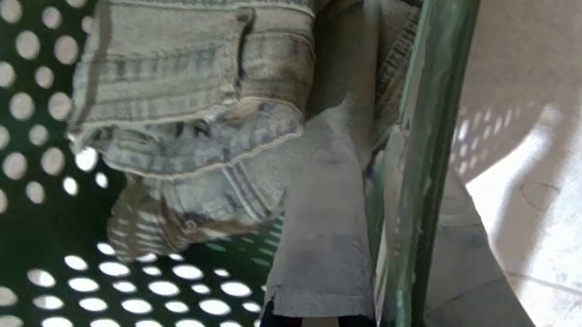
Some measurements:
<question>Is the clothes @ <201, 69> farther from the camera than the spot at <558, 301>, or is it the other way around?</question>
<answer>The spot at <558, 301> is the farther one.</answer>
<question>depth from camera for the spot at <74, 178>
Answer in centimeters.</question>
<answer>Somewhere near 37.3 centimeters.</answer>
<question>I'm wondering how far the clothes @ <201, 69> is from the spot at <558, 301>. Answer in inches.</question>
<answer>It comes to 12.9 inches.</answer>
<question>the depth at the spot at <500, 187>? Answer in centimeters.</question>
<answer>Roughly 46.7 centimeters from the viewpoint.</answer>
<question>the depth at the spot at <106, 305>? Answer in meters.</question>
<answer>Its depth is about 0.338 meters.</answer>
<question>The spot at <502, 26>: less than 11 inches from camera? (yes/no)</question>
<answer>No</answer>
